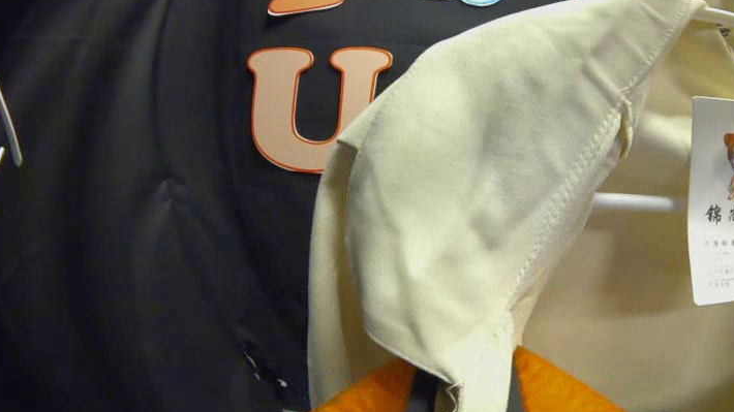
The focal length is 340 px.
Q1. How much farther off is point (453, 22) than point (498, 214) (centimeters)?
A1. 51.3 centimeters more distance.

Q2. Is point (610, 98) more than 4.4 centimeters from where the picture was taken?
A2. yes

Q3. What is the depth value of point (245, 286) (centimeters)?
A3. 86.5 centimeters, roughly.

Q4. For this image, determine the depth of point (365, 202). Report lengths in centimeters.
A4. Approximately 10.1 centimeters.

Q5. Please determine how far apart point (610, 98) and point (365, 202) are. Report lengths in centimeters.
A5. Estimated: 8.3 centimeters.

Q6. What's the depth to point (239, 73) (centimeters)?
A6. That's 69.1 centimeters.

Q7. What is the true 3D distance from point (498, 214) to point (239, 73) (centimeters)?
A7. The distance is about 78.3 centimeters.

Q8. So how far is point (453, 22) from point (257, 69) (centimeters)?
A8. Roughly 45.0 centimeters in a straight line.

